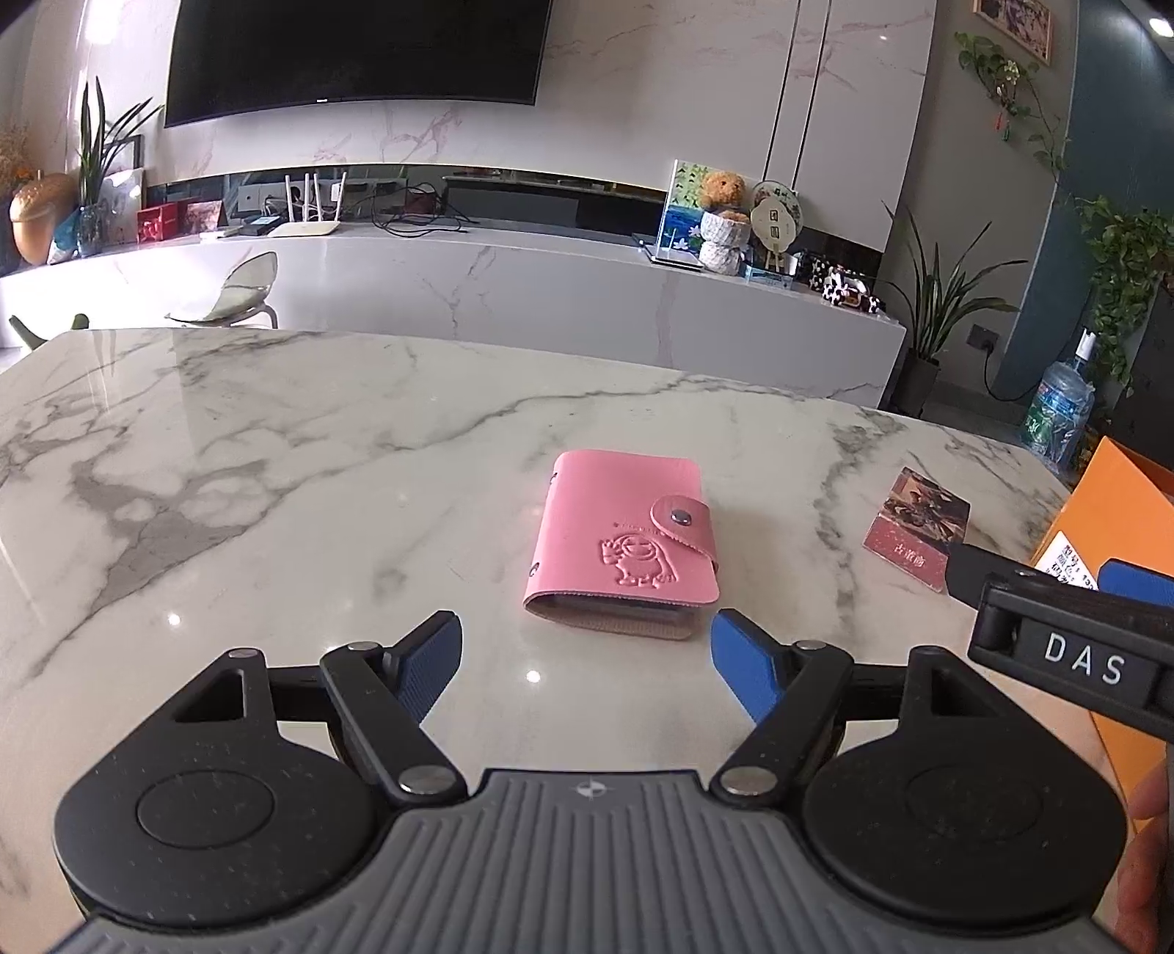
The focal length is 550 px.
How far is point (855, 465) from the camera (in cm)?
36.5
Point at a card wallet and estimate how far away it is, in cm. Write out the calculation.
Position in the image: (625, 558)
Edge pixels: (539, 532), (715, 553)
Size in the image = sqrt((715 - 539)^2 + (553 - 532)^2) = 177 px
True size: about 7.5 cm
Distance from the camera = focal length * true size / size in the image = 550 * 7.5 / 177 = 23.3 cm
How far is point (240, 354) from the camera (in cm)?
36.6
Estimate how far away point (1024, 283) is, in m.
1.560
